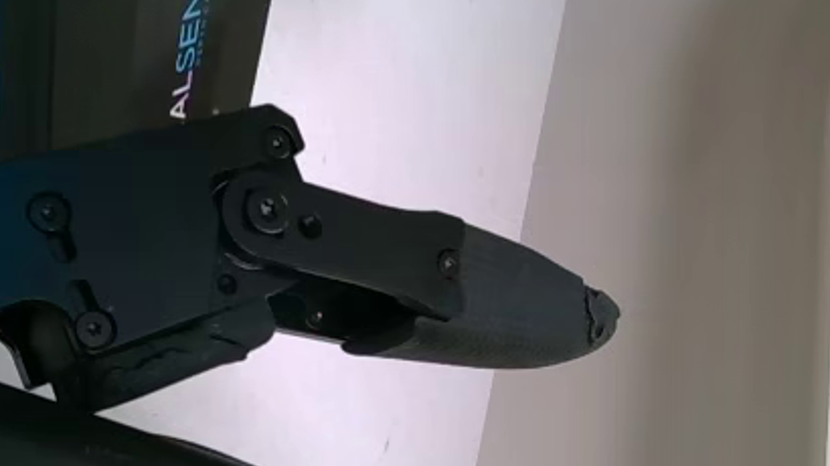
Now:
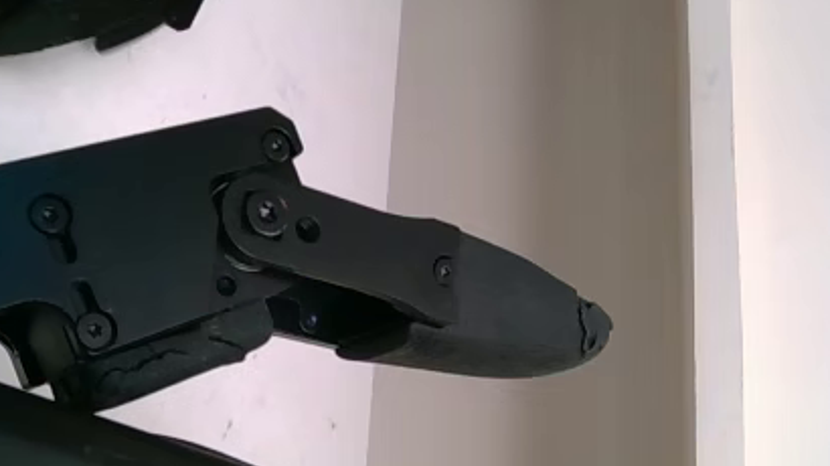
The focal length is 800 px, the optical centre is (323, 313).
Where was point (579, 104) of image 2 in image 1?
[728, 274]
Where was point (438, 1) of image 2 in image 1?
[581, 156]
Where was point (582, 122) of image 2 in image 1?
[729, 294]
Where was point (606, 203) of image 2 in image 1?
[752, 383]
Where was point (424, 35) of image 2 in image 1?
[564, 189]
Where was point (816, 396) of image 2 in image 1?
out of view
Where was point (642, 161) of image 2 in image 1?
[797, 342]
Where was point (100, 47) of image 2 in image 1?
hidden
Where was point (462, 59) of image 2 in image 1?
[602, 217]
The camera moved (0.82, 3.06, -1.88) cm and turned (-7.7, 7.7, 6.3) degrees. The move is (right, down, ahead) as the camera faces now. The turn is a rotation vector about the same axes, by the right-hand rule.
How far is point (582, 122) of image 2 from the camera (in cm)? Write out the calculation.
Same point in image 1: (729, 294)
Lens distortion: small
With the camera's turn undone = (729, 294) rotated by (7.7, -7.7, -6.3) degrees = (597, 152)
Disparity in y = 152 - 122 = 30 px
Pixels from centre = 152 - 313 = -161 px
Depth = (focal length * move down - pixels from centre * move ahead) / disparity = (800 * 3.06 - (-161) * (-1.88)) / 30 = (2448 - 302.68) / 30 = 2145.32 / 30 = 71.5 cm
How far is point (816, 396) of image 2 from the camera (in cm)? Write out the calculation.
Same point in image 1: out of view, so can't triangulate
Depth by eye: about 64.4 cm
